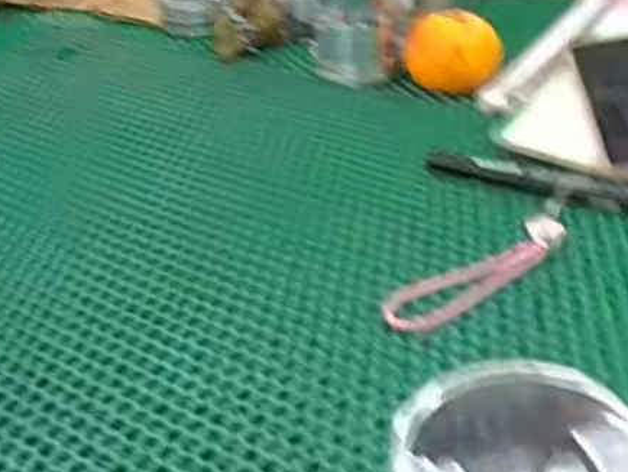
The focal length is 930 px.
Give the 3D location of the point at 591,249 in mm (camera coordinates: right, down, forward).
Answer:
(164, 8, 557)

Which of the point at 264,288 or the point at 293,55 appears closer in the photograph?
the point at 264,288

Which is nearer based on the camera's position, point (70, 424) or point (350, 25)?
point (70, 424)

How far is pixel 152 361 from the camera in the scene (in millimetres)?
513

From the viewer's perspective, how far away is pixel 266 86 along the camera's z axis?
803mm

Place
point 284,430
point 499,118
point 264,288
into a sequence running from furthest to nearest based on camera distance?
point 499,118 → point 264,288 → point 284,430

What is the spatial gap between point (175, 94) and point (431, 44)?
237 millimetres

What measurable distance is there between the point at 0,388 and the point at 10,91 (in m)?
0.417

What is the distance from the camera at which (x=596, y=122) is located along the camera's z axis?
2.079 ft

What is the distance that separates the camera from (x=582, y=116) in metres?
0.647

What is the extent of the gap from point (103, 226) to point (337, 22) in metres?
0.276

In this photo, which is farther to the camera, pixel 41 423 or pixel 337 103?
pixel 337 103

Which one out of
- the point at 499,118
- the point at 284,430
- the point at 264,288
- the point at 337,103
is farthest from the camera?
the point at 337,103

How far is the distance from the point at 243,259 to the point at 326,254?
54mm

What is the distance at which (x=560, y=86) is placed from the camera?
685 mm

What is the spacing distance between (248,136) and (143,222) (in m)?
0.138

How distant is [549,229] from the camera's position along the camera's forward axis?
0.575 metres

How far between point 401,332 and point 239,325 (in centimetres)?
9.3

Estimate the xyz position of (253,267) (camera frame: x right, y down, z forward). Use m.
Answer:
(-0.038, 0.020, 0.588)

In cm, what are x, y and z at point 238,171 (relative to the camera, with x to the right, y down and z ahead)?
(-5.8, -4.9, 70.2)

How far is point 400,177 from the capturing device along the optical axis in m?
0.650

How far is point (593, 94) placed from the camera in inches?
25.37

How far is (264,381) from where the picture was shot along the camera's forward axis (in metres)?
0.492
